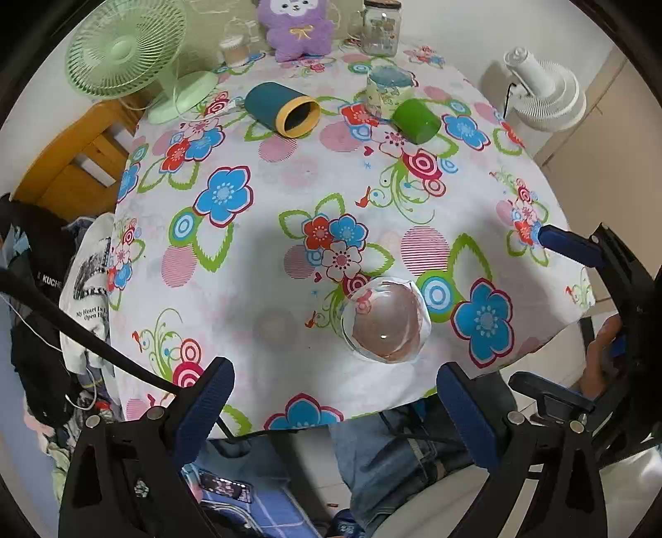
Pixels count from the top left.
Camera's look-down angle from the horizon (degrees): 73 deg
